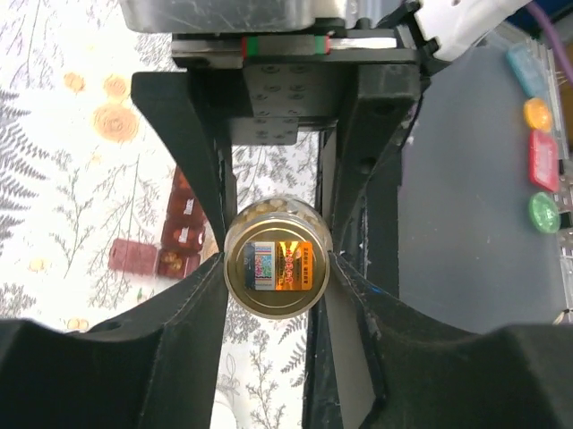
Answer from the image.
Query: Distance of the bottle at <277, 240> from the lens?
Result: It's 134 mm away.
